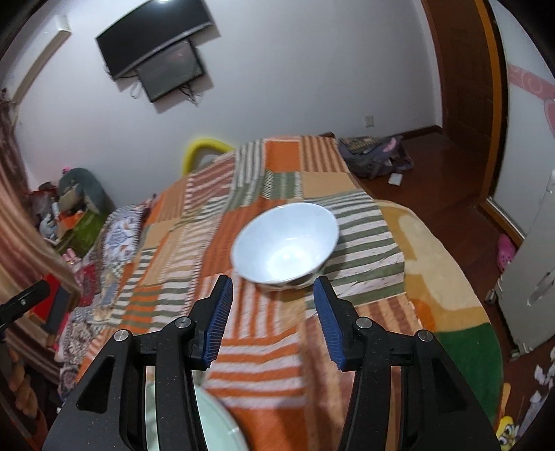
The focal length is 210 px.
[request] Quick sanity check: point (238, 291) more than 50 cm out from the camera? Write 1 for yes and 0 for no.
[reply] 0
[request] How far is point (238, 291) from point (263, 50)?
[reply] Around 140.5 cm, point to point.
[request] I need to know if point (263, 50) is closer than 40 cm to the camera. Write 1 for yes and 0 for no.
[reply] 0
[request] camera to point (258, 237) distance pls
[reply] Around 32.5 cm.
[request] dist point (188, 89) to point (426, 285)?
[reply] I get 148.2 cm.
